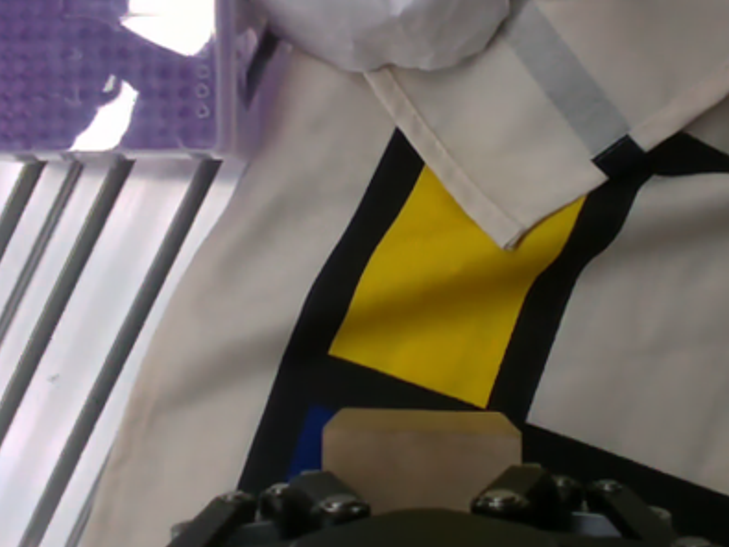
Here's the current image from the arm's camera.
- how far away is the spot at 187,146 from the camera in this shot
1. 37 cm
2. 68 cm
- 1. 37 cm
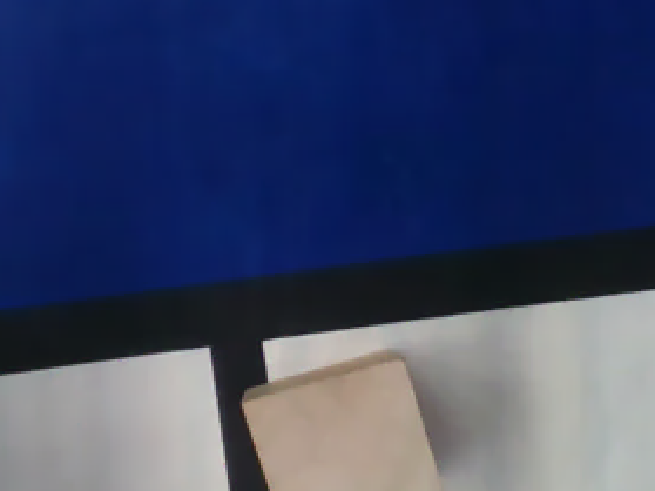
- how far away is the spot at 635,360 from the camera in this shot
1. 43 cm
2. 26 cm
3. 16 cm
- 1. 43 cm
